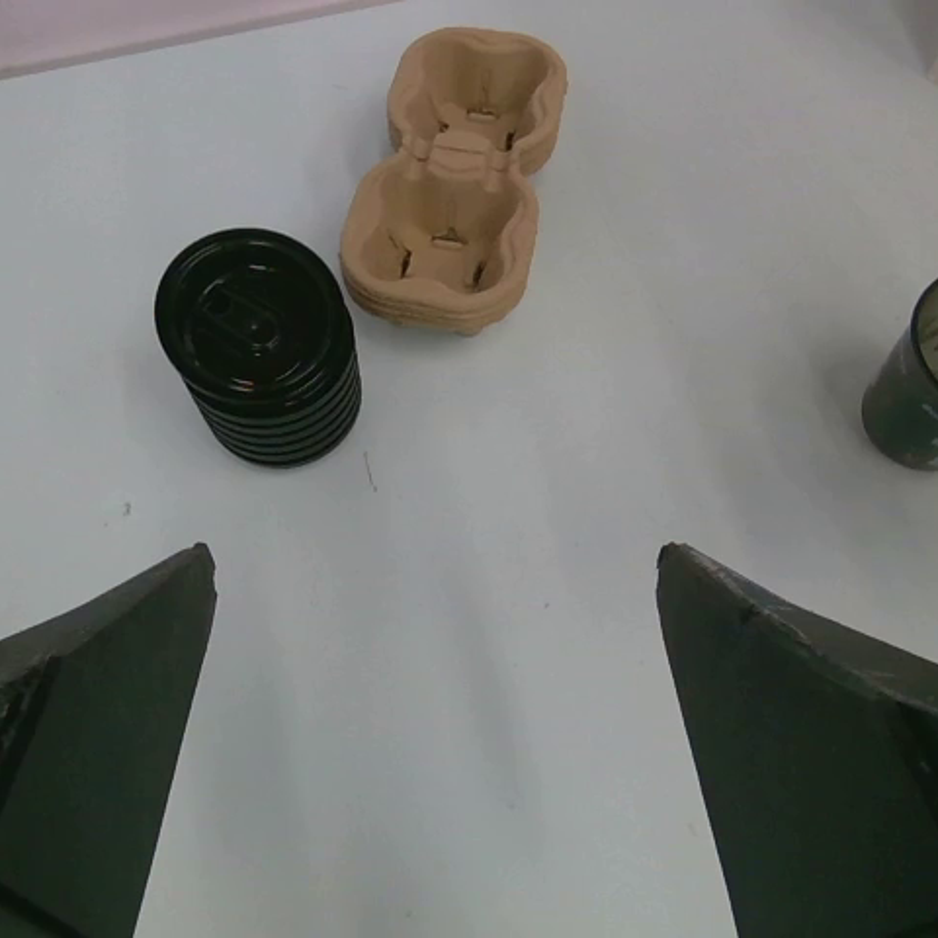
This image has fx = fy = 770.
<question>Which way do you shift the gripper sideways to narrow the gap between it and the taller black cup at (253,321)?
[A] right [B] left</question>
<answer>B</answer>
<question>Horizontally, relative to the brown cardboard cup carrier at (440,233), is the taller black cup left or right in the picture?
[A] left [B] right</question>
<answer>A</answer>
